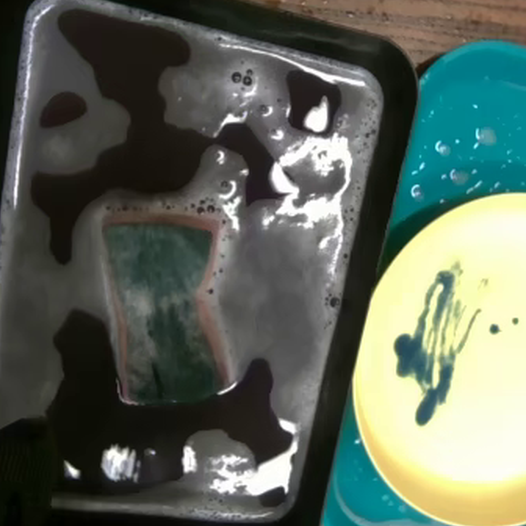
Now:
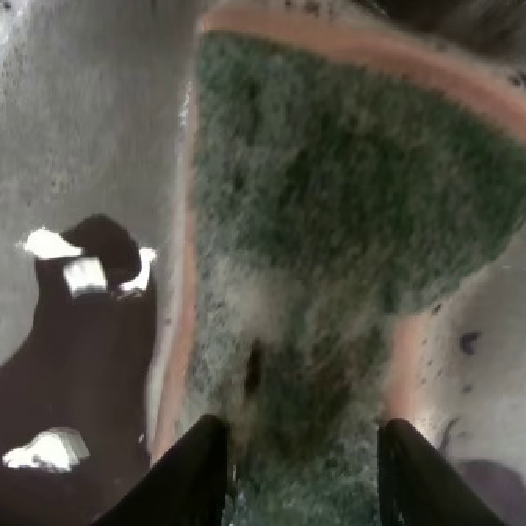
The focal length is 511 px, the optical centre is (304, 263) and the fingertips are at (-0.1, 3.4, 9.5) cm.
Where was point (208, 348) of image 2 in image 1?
[131, 326]
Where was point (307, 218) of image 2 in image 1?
[147, 267]
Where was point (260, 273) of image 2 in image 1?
[140, 291]
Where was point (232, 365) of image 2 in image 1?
[141, 328]
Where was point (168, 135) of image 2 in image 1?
[91, 270]
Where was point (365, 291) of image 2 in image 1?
[174, 286]
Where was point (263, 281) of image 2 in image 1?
[142, 293]
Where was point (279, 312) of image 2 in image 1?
[150, 302]
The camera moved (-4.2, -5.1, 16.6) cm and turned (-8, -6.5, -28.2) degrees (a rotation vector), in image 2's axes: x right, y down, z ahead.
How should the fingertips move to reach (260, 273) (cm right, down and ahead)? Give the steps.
In image 1: (140, 291)
Lens distortion: small
With the camera's turn undone = (140, 291) rotated by (8, 6.5, 28.2) degrees = (221, 157)
Shift in y = 157 - 273 = -116 px
Pixels from centre = 157 - 263 = -106 px
Depth = (focal length · move down - pixels from centre · move ahead) / shift = (511 · (-5.1) - (-106) · 16.6) / (-116) = (-2606.1 - (-1759.6)) / (-116) = -846.5 / (-116) = 7.3 cm
Right of the camera = (x - centre x) · depth / focal length = (260 - 304) · 7.3 / 511 = -0.6 cm
Down from the camera = (y - centre y) · depth / focal length = (273 - 263) · 7.3 / 511 = 0.1 cm
From the fingertips = (right, down, depth) - fingertips = (-0.6, 0.1, 7.3) - (-0.1, 3.4, 9.5) = (-0.5, -3.3, -2.2) cm
Would the fingertips close on that exact spot? no
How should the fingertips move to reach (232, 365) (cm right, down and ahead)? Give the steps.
In image 1: (141, 328)
Lens distortion: small
With the camera's turn undone = (141, 328) rotated by (8, 6.5, 28.2) degrees = (207, 190)
Shift in y = 190 - 365 = -175 px
Pixels from centre = 190 - 263 = -73 px
Depth = (focal length · move down - pixels from centre · move ahead) / shift = (511 · (-5.1) - (-73) · 16.6) / (-175) = (-2606.1 - (-1211.8)) / (-175) = -1394.3 / (-175) = 8.0 cm
Right of the camera = (x - centre x) · depth / focal length = (232 - 304) · 8.0 / 511 = -1.1 cm
Down from the camera = (y - centre y) · depth / focal length = (365 - 263) · 8.0 / 511 = 1.6 cm
From the fingertips = (right, down, depth) - fingertips = (-1.1, 1.6, 8.0) - (-0.1, 3.4, 9.5) = (-1.0, -1.8, -1.5) cm
Would the fingertips close on that exact spot? no
